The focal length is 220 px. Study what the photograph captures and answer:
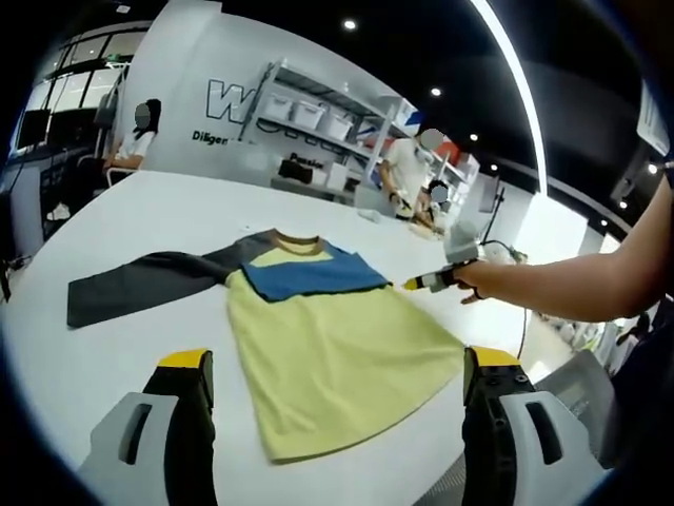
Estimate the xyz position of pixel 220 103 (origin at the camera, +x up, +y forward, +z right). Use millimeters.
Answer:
(1653, 1797, -1346)

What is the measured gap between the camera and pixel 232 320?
0.768 ft

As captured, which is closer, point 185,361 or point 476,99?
point 185,361

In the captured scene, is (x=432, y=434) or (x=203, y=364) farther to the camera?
(x=432, y=434)

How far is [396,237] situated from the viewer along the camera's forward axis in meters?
1.025

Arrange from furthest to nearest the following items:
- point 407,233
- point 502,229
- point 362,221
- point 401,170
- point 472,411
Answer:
point 502,229 > point 401,170 > point 407,233 > point 362,221 > point 472,411

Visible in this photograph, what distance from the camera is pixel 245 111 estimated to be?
6.601 feet

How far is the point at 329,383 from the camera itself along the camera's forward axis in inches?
8.11

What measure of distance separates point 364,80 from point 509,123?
2.696 m

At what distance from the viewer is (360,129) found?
114.42 inches

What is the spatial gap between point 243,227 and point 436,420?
54.1 cm

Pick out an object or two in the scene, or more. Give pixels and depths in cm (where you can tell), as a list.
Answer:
- yellow shirt (337, 349): 25.8 cm
- brown collar (298, 242): 51.8 cm
- dark grey sleeve (136, 284)
- white table (126, 211)

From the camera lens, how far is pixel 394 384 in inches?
9.08

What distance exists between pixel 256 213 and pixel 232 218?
11.6 cm

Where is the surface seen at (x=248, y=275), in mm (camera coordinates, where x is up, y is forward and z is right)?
(-33, 310, -139)

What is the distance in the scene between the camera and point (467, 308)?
0.531m

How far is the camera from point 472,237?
1.146 feet

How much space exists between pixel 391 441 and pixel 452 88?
13.683ft
